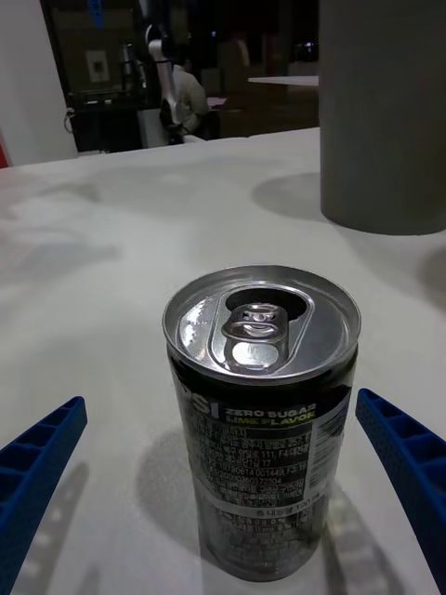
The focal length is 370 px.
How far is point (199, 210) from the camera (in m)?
0.473
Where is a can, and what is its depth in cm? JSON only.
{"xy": [264, 383], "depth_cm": 7.7}
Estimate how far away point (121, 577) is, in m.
0.129
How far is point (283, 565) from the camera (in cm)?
12.2
